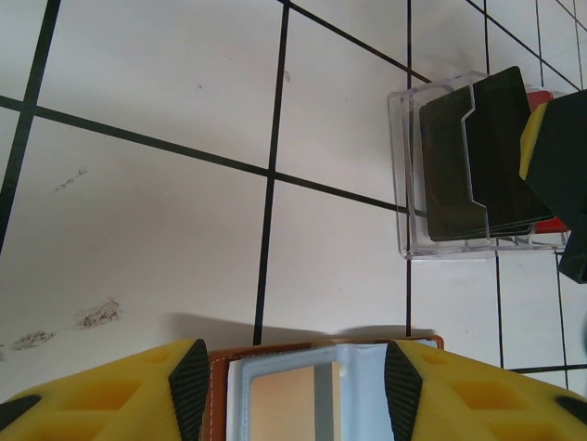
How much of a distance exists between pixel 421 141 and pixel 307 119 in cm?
8.5

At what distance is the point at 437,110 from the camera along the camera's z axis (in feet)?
0.744

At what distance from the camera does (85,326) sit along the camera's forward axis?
0.424 ft

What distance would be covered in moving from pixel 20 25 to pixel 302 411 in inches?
7.57

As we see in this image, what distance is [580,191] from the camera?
0.468 ft

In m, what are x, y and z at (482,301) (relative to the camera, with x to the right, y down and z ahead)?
(0.135, 0.058, 0.261)

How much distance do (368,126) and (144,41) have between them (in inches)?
5.11

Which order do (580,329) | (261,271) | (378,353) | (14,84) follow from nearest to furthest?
(14,84) → (261,271) → (378,353) → (580,329)

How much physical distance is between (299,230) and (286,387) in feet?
0.241

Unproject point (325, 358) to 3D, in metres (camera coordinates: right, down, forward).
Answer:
(0.015, 0.065, 0.172)

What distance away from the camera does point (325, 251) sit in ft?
0.628

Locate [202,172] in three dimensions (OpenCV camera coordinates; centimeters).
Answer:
(-4.0, -2.1, 16.1)

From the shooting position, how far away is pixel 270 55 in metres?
0.191

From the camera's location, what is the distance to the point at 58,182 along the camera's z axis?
0.131 m

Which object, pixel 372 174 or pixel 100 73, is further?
pixel 372 174

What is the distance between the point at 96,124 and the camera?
0.461 ft

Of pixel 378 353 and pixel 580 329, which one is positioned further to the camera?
pixel 580 329

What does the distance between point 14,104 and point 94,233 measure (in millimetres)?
52

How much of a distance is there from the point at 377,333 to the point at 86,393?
0.164 m

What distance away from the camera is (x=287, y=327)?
0.567ft

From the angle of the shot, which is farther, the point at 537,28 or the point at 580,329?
the point at 537,28

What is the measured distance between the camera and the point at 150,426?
6.0 centimetres

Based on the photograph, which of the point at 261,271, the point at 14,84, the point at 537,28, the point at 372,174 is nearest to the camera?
the point at 14,84
